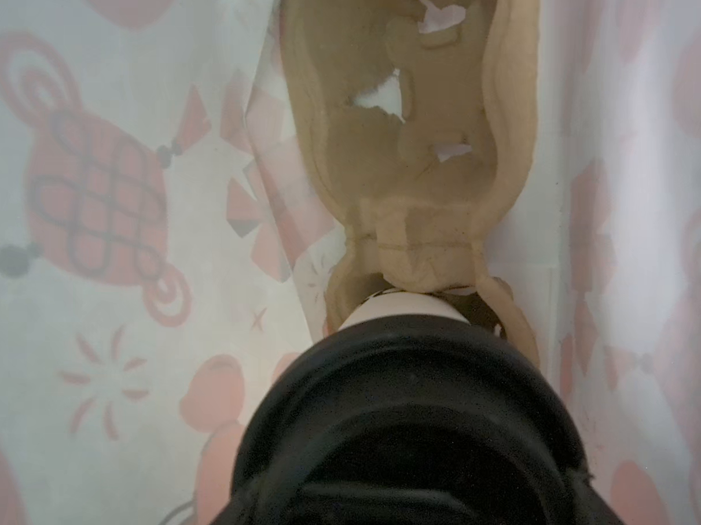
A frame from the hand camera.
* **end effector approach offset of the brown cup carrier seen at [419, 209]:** 7.4 cm.
